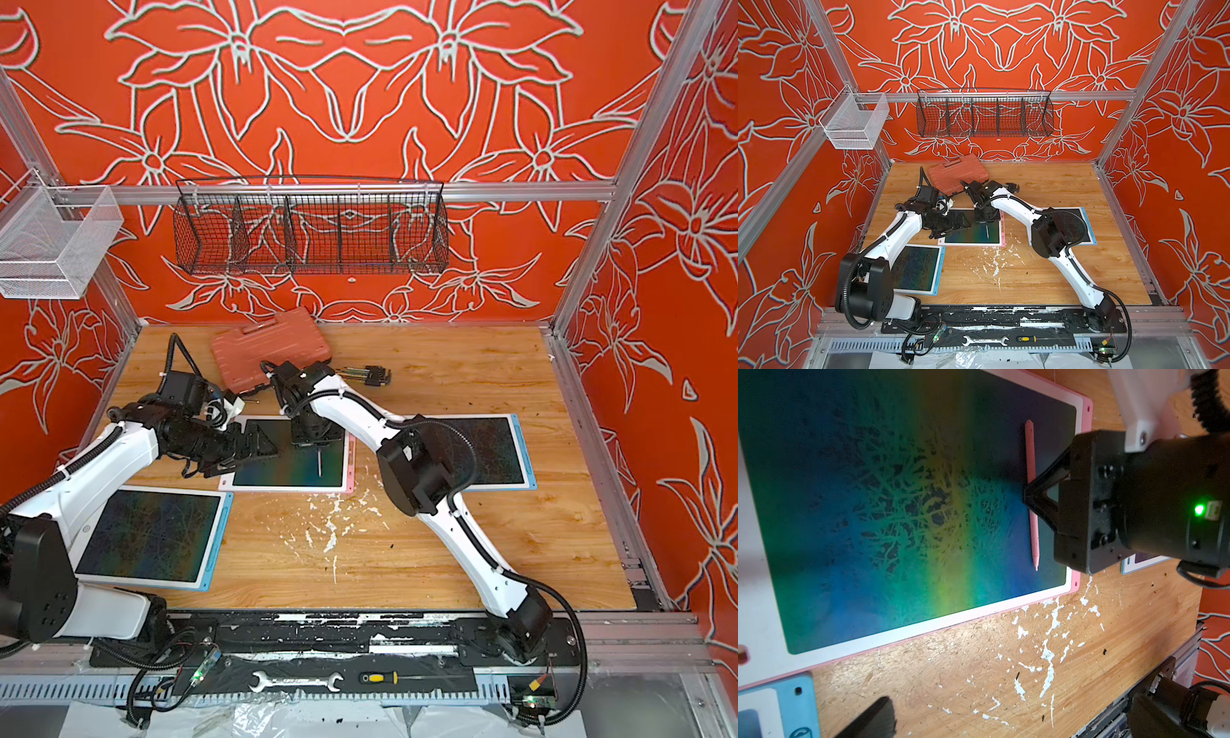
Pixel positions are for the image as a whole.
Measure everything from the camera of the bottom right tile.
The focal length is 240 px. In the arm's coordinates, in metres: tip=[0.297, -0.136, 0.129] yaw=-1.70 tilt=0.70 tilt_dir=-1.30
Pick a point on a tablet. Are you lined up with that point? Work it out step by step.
Tablet: at (853, 515)
Spot straight below the gripper: (923, 621)
Gap right in the image ≈ -0.036 m
Gap up in the image ≈ 0.073 m
Image right, in the arm's axes = (cos(yaw), sin(yaw)) = (cos(-1.70), sin(-1.70)) = (-0.129, -0.992)
Image up, in the arm's axes = (-sin(yaw), cos(yaw)) = (0.992, -0.129)
Move = gap right × image right + gap up × image up = -0.036 × (-0.129, -0.992) + 0.073 × (0.992, -0.129) = (0.077, 0.026) m
Target = tip + move = (0.297, -0.136) + (0.077, 0.026) = (0.374, -0.110) m
Distance to move = √(0.077² + 0.026²) = 0.081 m
Lined up (within 0.02 m)? 0.081 ≥ 0.02, so no
